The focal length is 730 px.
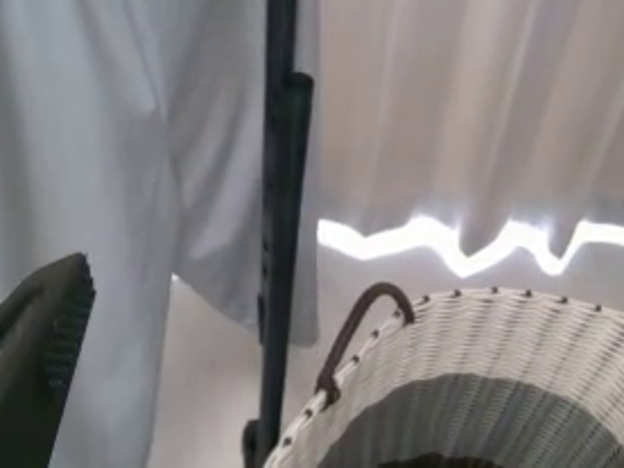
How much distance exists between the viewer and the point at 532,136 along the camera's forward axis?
4.625 ft

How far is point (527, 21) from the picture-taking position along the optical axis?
124.1 centimetres

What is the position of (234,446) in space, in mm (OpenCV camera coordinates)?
(-125, 340, 1145)

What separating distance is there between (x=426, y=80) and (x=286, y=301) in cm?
72.4

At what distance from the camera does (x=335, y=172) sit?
1459 millimetres

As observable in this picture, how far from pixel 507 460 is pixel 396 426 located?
17.9 cm

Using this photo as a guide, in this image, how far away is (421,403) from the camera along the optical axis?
3.184ft

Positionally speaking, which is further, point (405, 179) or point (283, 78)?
point (405, 179)

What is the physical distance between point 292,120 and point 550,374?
1.736ft

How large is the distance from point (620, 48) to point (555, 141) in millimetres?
209

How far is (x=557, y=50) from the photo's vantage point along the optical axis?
1.281 m

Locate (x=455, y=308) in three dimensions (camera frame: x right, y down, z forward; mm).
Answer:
(165, 86, 838)

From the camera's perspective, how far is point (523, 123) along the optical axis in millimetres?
1388

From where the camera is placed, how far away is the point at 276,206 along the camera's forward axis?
0.635 meters

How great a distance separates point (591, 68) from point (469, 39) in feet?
0.762

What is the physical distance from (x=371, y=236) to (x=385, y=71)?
39.4 centimetres

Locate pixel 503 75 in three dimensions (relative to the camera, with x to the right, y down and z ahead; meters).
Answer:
(0.337, -0.278, 1.317)

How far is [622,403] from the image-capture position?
87.4 cm

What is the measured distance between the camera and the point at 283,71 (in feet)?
1.889
